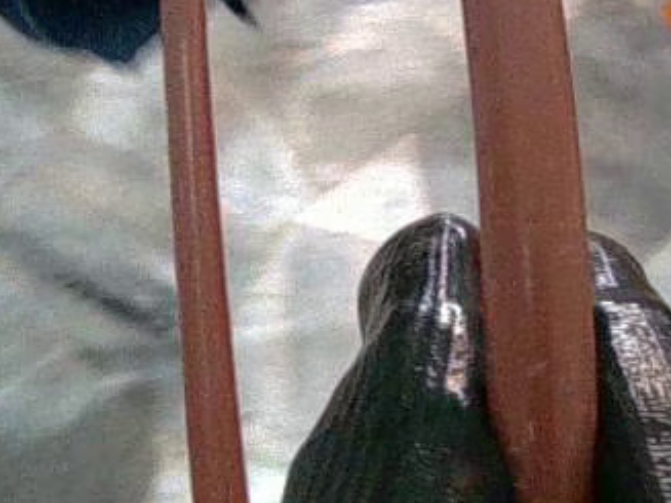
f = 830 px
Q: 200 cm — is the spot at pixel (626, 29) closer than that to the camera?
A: yes
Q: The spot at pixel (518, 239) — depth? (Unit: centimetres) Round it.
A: 6 cm
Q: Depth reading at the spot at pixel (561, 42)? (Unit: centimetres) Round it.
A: 7 cm
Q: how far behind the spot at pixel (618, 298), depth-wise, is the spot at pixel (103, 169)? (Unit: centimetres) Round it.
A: 80 cm
